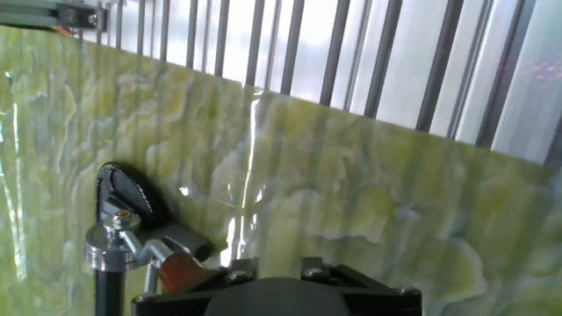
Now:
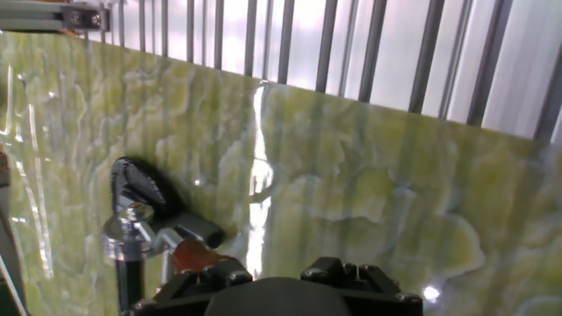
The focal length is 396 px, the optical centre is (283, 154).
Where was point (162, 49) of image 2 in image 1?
[161, 53]
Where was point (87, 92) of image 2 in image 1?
[77, 93]
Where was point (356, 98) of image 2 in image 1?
[361, 113]
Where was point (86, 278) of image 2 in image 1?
[62, 286]
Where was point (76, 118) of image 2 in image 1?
[64, 119]
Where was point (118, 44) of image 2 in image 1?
[114, 45]
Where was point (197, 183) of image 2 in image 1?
[187, 192]
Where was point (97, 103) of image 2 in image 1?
[87, 105]
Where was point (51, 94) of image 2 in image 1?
[39, 93]
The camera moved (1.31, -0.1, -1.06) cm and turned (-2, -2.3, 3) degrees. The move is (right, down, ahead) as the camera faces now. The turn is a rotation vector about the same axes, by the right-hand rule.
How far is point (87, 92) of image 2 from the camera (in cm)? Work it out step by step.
Match in image 1: (77, 93)
Lens distortion: small
Corrected for the turn = (77, 93) rotated by (2, 2.3, -3) degrees = (93, 90)
Disparity in x = 93 - 87 = 6 px, too small to triangulate
Estimated depth: about 54.7 cm
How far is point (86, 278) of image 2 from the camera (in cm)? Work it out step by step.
Match in image 1: (62, 286)
Lens distortion: small
Corrected for the turn = (62, 286) rotated by (2, 2.3, -3) degrees = (91, 279)
Disparity in x = 91 - 86 = 5 px, too small to triangulate
Estimated depth: about 68.1 cm
